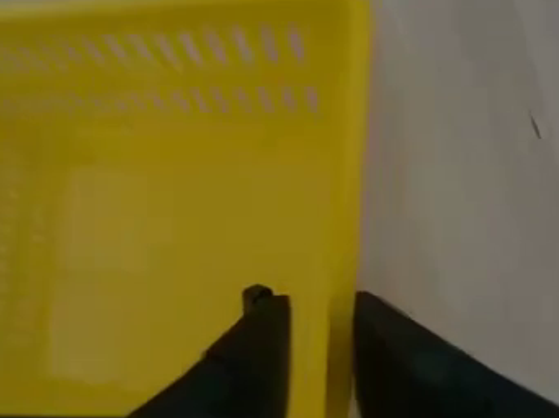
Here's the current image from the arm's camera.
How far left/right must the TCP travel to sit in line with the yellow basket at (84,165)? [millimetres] Left 74 mm
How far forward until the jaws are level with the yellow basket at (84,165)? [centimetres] 7.0 cm
